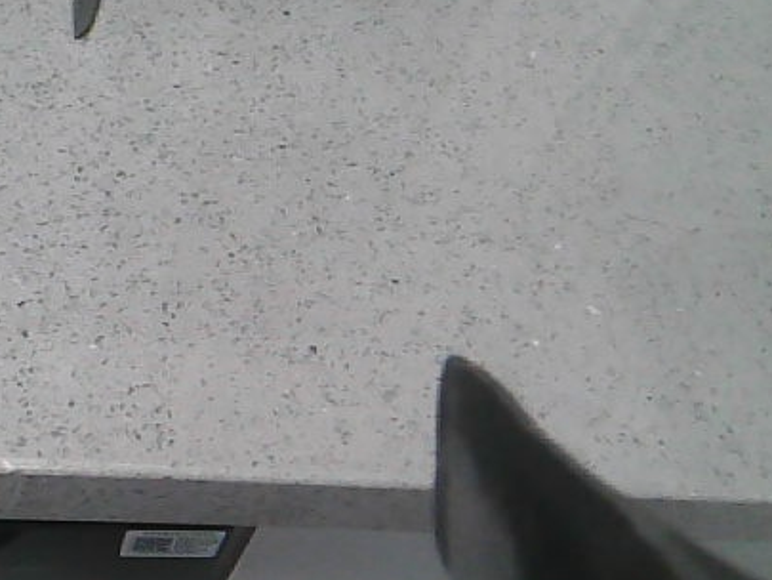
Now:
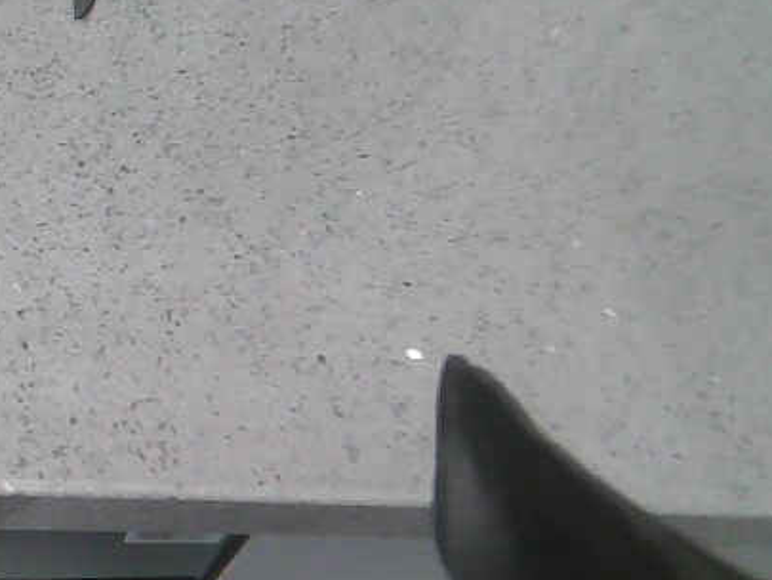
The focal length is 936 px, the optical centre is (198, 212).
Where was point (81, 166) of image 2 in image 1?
[80, 171]
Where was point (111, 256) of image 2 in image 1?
[109, 253]
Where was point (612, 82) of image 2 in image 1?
[590, 100]
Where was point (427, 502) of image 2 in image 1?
[420, 487]
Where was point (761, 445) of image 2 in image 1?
[744, 435]
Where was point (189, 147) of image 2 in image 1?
[184, 155]
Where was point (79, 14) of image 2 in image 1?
[78, 34]
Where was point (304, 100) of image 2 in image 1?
[293, 112]
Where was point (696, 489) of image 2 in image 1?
[682, 475]
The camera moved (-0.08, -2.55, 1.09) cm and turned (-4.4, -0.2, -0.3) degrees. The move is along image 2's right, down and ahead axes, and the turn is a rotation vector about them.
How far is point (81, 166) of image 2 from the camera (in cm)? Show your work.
Match in image 1: (80, 171)
Lens distortion: small
With the camera's turn undone = (80, 171) rotated by (4.4, 0.2, 0.3) degrees = (83, 98)
Disparity in y = 98 - 166 = -68 px
Pixels from centre = 98 - 212 = -114 px
Depth = (focal length * move down - pixels from centre * move ahead) / disparity = (936 * (-2.55) - (-114) * 1.09) / (-68) = (-2386.8 - (-124.26)) / (-68) = -2262.54 / (-68) = 33.3 cm
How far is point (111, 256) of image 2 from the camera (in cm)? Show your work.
Match in image 1: (109, 253)
Lens distortion: small
With the camera's turn undone = (109, 253) rotated by (4.4, 0.2, 0.3) degrees = (112, 181)
Disparity in y = 181 - 256 = -75 px
Pixels from centre = 181 - 212 = -31 px
Depth = (focal length * move down - pixels from centre * move ahead) / disparity = (936 * (-2.55) - (-31) * 1.09) / (-75) = (-2386.8 - (-33.79)) / (-75) = -2353.01 / (-75) = 31.4 cm
